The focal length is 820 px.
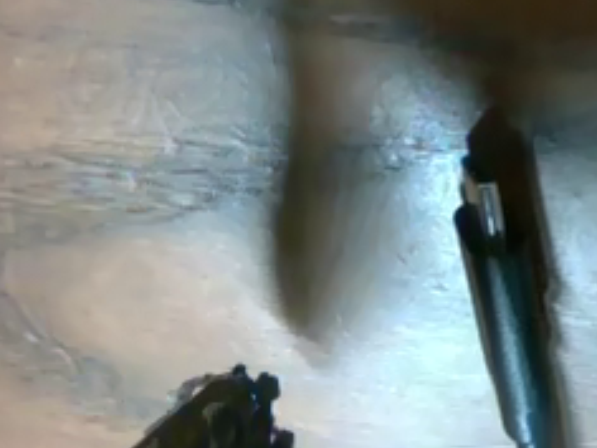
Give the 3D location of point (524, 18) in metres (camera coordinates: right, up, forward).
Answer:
(0.022, 0.020, 0.078)

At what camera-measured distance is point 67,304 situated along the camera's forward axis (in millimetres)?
118

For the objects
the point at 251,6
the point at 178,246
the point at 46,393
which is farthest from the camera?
the point at 46,393

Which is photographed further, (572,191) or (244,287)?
(244,287)

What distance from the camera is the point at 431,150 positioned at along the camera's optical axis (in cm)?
9.0

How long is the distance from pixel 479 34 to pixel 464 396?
0.171 ft

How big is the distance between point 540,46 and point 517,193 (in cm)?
1.8

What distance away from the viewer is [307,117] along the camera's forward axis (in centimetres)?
9.2

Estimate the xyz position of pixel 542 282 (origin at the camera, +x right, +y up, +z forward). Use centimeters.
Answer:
(2.9, -0.7, 9.6)

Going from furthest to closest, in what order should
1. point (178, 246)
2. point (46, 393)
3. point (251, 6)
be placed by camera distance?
point (46, 393) > point (178, 246) > point (251, 6)

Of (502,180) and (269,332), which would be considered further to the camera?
(269,332)

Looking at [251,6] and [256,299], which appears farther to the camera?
[256,299]

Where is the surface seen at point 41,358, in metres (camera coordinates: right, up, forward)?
(-0.034, -0.018, 0.126)

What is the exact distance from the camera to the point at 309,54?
0.09 m

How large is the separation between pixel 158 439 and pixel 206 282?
27 millimetres

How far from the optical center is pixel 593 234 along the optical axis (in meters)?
0.09

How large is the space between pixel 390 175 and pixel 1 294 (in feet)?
0.19

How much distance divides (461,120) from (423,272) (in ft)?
0.07

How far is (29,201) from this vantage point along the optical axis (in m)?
0.11

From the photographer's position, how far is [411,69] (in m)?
0.09

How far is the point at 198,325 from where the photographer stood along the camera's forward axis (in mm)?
115

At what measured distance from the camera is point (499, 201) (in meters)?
0.09

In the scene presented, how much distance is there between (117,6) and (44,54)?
0.01 m
